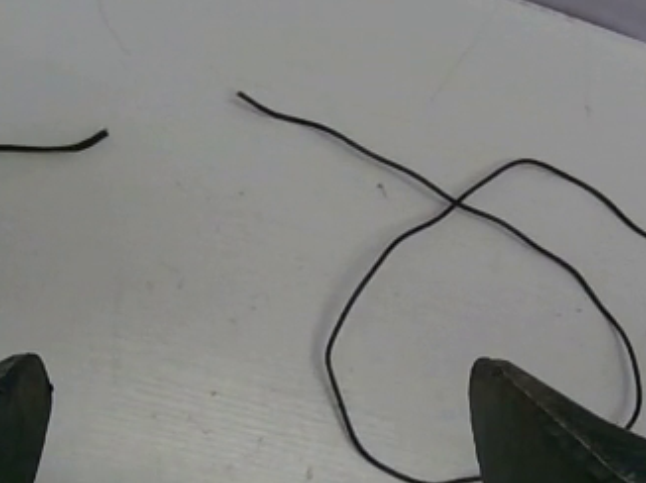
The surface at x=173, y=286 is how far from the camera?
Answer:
43.3 cm
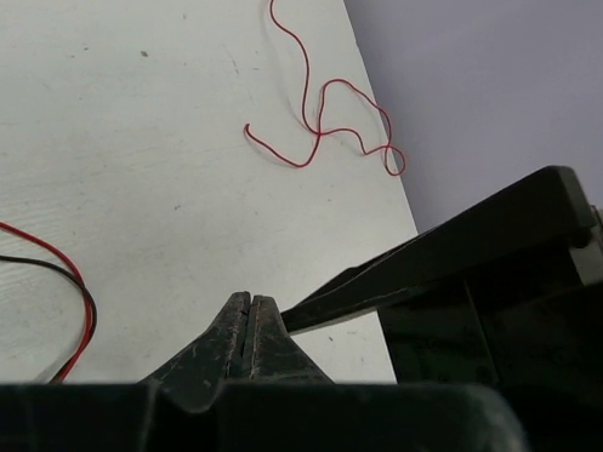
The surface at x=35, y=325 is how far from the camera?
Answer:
30.7 cm
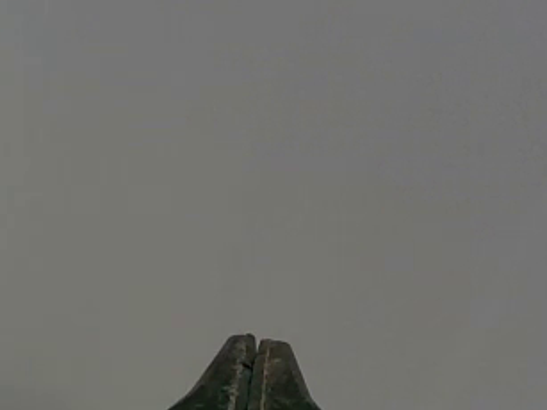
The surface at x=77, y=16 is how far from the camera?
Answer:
45.0 cm
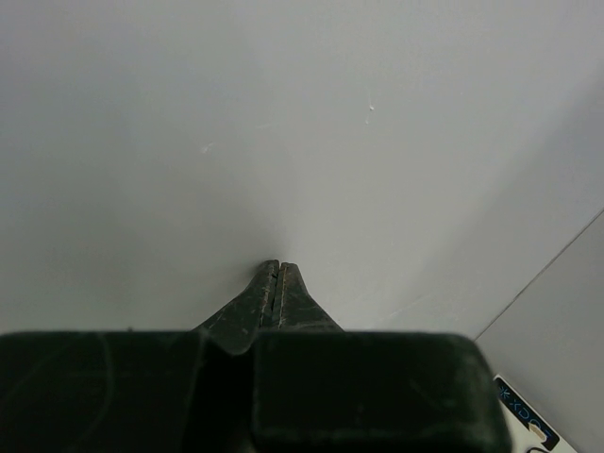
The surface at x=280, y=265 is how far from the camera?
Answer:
14.9 cm
